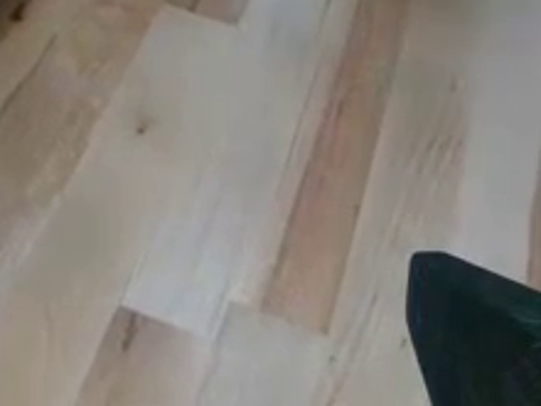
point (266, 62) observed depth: 0.431 metres
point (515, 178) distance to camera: 0.420 metres
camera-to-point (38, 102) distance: 0.386 metres
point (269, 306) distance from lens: 0.353 metres
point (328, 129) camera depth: 0.413 metres
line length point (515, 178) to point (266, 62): 0.136 metres
